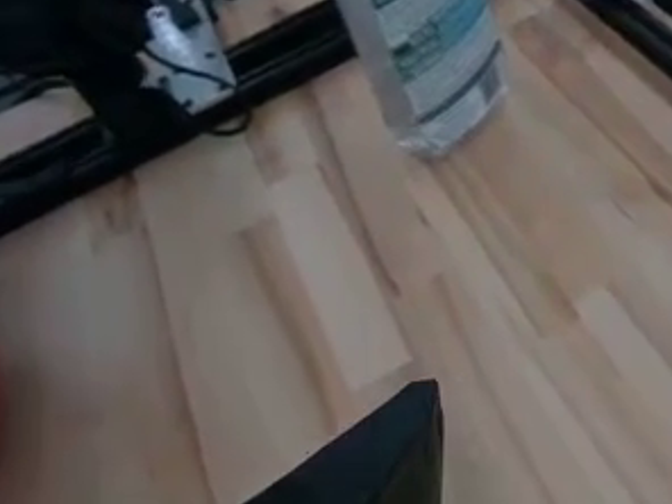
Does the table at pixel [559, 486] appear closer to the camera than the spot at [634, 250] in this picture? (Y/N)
Y
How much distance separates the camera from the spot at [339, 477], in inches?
around 2.9 in
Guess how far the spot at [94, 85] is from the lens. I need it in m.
around 0.622 m
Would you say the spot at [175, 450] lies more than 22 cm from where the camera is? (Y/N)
Y
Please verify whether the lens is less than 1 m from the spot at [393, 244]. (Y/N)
Y
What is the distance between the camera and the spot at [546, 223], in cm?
around 45.6 cm
